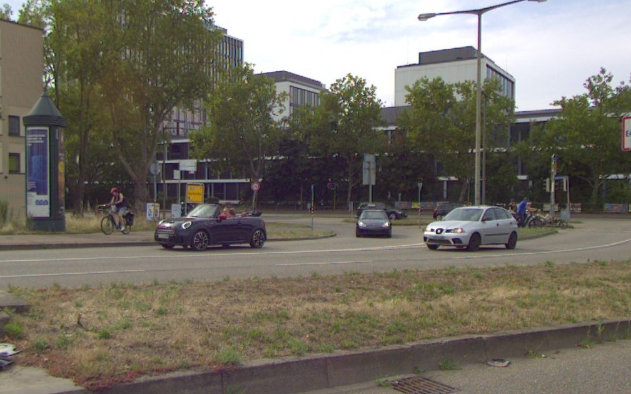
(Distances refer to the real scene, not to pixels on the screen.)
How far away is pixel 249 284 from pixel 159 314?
1844 mm

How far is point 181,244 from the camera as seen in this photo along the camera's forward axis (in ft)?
58.4

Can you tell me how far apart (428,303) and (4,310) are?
4596 millimetres

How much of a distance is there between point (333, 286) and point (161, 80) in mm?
42651

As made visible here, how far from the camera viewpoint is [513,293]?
8435 millimetres

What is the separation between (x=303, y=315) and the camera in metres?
6.21

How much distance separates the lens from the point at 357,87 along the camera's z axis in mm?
68078

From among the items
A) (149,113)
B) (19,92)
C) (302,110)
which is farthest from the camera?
(302,110)

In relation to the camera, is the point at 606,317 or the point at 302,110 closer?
the point at 606,317

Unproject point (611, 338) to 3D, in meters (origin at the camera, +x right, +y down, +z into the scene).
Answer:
(3.35, 1.55, 7.45)

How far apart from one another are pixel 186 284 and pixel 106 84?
146 feet

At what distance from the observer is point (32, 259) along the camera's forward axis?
12.1 meters

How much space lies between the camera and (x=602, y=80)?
57645mm

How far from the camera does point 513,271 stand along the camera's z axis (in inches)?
414

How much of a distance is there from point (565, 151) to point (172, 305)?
58.2 metres

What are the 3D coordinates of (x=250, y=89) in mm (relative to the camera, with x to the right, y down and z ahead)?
(-8574, -13346, 79703)

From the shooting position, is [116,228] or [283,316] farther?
[116,228]

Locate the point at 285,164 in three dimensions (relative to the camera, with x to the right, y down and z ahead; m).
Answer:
(-3.61, -3.58, 71.95)

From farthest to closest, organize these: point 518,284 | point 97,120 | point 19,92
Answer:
point 97,120
point 19,92
point 518,284

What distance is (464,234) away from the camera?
66.7 feet

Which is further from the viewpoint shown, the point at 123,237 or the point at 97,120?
the point at 97,120

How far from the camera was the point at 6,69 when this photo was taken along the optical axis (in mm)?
44464

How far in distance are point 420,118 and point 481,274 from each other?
2103 inches
